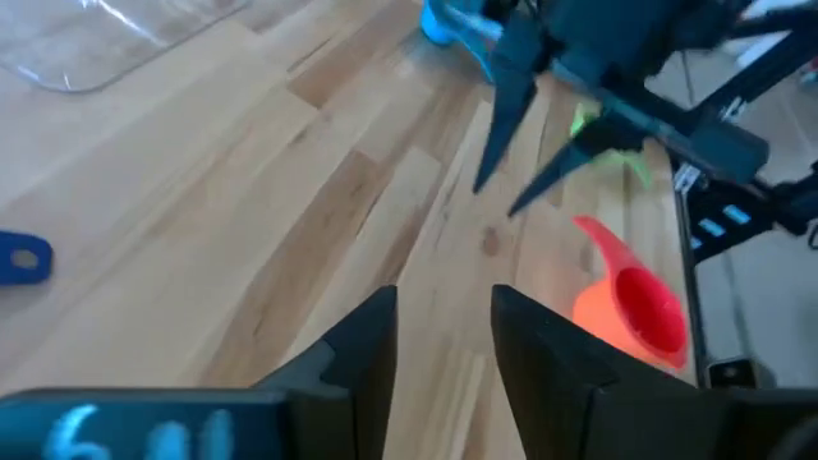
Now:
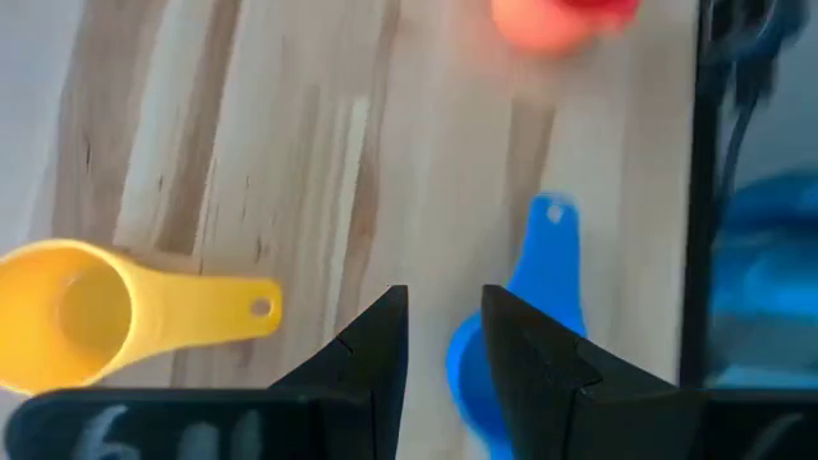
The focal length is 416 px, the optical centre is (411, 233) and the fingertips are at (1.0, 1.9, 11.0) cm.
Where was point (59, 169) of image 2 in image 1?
[231, 326]
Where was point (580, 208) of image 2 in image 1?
out of view
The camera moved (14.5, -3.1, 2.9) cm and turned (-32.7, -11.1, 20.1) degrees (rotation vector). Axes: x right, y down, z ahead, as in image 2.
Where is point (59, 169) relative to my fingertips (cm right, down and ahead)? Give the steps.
Same point in image 1: (231, 326)
Lens distortion: small
With the camera's turn undone = (231, 326) rotated by (32.7, 11.1, -20.1) degrees = (319, 128)
Parallax in x = 319 − 59 = 260 px
Pixels from centre = 319 − 411 = -92 px
Depth = (focal length × move right − pixels from centre × move ahead) / parallax = (416 × 14.5 − (-92) × 2.9) / 260 = (6032 − (-266.8)) / 260 = 6298.8 / 260 = 24.2 cm
Right of the camera ≈ -20.8 cm
Down from the camera ≈ -3.8 cm
Offset = (right, down, depth) − fingertips = (-20.8, -3.8, 24.2) − (1.0, 1.9, 11.0) = (-21.8, -5.7, 13.2) cm
If I closed now, would that point be between the fingertips? no
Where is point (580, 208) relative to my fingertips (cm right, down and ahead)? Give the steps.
Same point in image 1: out of view, so can't triangulate
Estimated depth ≈ 27.8 cm
Right of the camera = (x − centre x) × depth / focal length = (580 − 411) × 27.8 / 416 = 11.3 cm
Down from the camera = (y − centre y) × depth / focal length = (208 − 233) × 27.8 / 416 = -1.7 cm
Offset = (right, down, depth) − fingertips = (11.3, -1.7, 27.8) − (1.0, 1.9, 11.0) = (10.3, -3.6, 16.8) cm
If I closed now, would that point be between the fingertips? no
